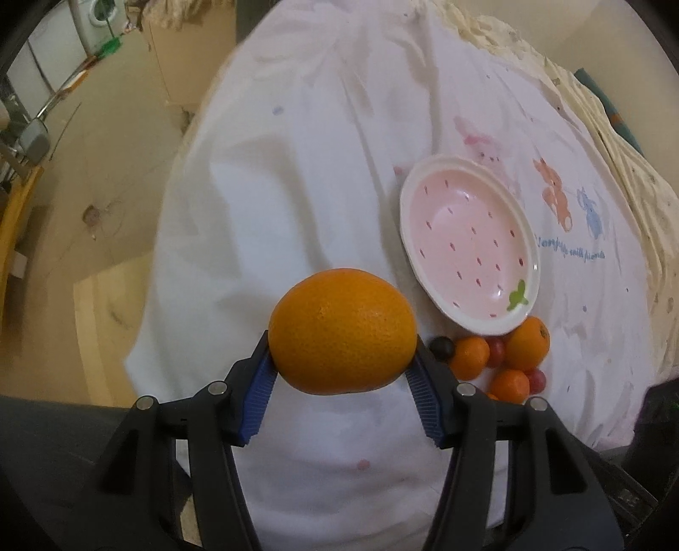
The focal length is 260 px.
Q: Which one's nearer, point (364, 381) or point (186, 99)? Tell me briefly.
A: Point (364, 381).
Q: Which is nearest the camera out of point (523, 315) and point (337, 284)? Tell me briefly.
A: point (337, 284)
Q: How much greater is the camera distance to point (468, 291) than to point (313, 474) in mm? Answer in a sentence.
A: That's about 99 millimetres.
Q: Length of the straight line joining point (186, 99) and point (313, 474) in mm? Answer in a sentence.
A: My estimate is 969 millimetres.
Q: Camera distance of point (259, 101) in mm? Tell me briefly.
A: Roughly 208 millimetres.
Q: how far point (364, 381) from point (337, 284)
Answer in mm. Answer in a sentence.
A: That's roughly 37 millimetres.
